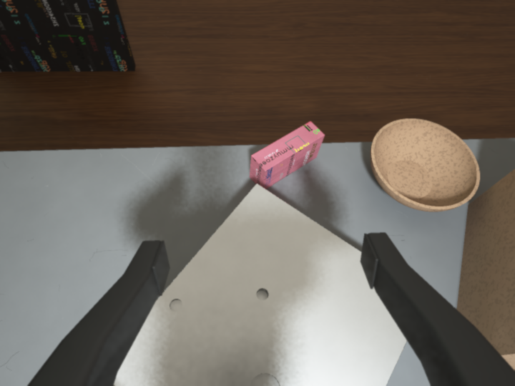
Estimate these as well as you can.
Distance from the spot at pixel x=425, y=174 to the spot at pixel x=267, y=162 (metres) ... 0.166
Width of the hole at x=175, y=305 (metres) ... 0.009
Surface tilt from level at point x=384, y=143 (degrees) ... 52
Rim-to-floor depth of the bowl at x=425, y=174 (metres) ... 0.032
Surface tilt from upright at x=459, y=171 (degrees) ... 36
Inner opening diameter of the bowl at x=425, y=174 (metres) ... 0.094
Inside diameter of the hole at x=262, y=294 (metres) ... 0.009
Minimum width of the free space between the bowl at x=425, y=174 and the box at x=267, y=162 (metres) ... 0.044
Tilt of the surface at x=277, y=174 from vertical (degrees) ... 0
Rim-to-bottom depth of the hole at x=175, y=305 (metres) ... 0.003
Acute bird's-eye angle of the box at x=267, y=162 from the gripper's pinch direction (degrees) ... 36
